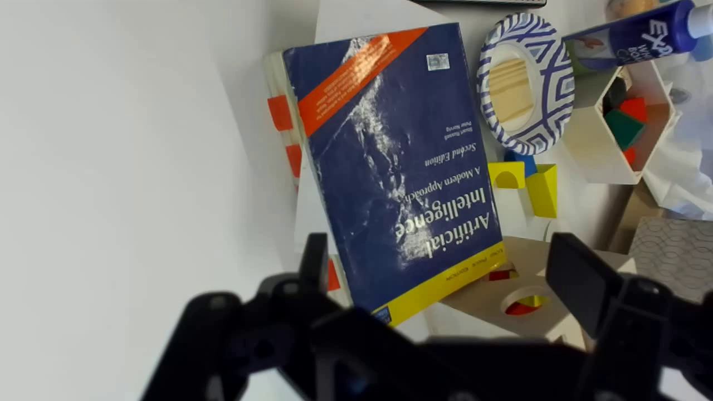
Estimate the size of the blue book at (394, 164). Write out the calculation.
Physical size ≈ 24.4 cm
Endpoints: (367, 36), (425, 307)
Apparent size = √((425 - 367)² + (307 - 36)²) = 277 px
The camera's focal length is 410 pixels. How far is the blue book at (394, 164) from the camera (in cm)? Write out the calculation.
Distance from the camera = focal length × physical size / apparent size = 410 × 24.4 / 277 = 36.1 cm
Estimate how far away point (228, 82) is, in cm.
32.8
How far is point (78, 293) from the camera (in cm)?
29.0
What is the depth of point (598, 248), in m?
0.594
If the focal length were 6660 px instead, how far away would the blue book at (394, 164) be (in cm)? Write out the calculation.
Distance from the camera = focal length × physical size / apparent size = 6660 × 24.4 / 277 = 586.7 cm
